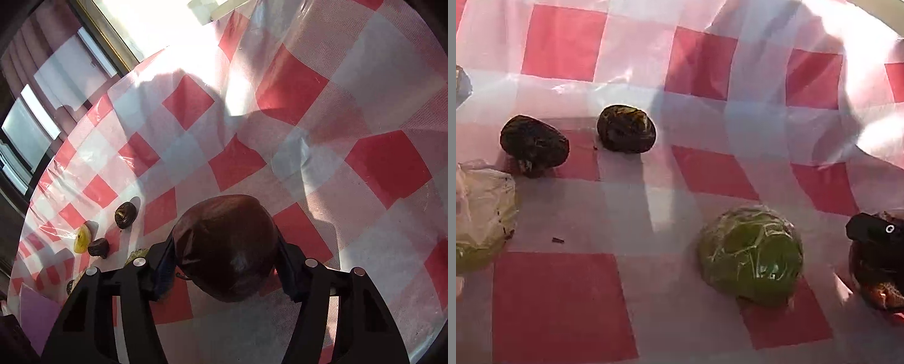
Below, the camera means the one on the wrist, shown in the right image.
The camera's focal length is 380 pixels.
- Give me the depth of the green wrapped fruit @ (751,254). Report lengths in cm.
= 17.2
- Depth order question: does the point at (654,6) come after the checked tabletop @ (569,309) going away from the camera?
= Yes
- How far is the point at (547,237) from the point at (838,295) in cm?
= 17.0
